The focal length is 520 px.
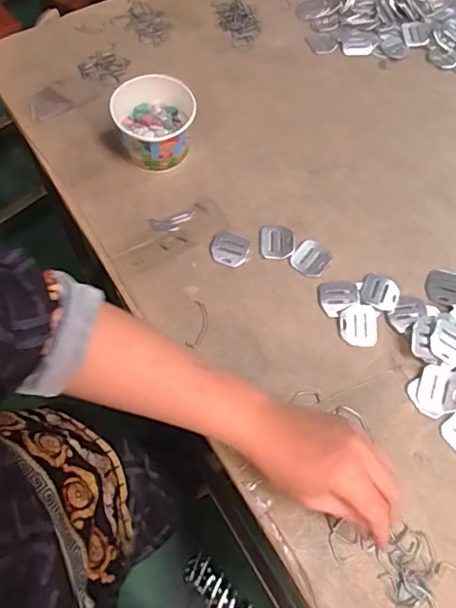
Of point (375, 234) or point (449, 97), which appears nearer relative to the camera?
point (375, 234)

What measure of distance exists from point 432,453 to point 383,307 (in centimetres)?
13.9

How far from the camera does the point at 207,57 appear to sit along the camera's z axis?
674mm

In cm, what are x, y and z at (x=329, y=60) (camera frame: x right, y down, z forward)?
(14.5, -34.8, 69.7)

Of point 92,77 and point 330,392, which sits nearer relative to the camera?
point 330,392

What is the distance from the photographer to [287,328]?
1.766ft

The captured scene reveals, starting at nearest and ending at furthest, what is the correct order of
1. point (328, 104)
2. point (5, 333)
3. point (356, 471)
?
point (5, 333) → point (356, 471) → point (328, 104)

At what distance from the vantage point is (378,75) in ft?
2.243

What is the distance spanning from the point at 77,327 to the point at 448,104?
569mm

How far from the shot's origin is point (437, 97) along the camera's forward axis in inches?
26.52

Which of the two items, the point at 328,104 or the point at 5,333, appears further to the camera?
the point at 328,104

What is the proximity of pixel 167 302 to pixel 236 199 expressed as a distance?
0.145 m

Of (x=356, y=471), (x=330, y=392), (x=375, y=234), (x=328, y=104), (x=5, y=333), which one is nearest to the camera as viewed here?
(x=5, y=333)

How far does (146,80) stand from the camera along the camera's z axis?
0.560 meters

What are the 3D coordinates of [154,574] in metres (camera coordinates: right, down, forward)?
(-0.155, 0.549, 1.185)

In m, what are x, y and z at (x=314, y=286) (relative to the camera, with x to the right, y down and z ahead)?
(0.091, -0.020, 0.558)

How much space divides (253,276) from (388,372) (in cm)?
16.4

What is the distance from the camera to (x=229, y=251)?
0.567m

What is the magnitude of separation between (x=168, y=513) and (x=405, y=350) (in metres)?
0.394

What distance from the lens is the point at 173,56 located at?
665 mm

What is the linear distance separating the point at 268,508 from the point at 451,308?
26.9 cm

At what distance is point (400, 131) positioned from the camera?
638mm

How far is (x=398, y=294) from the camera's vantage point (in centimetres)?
55.7
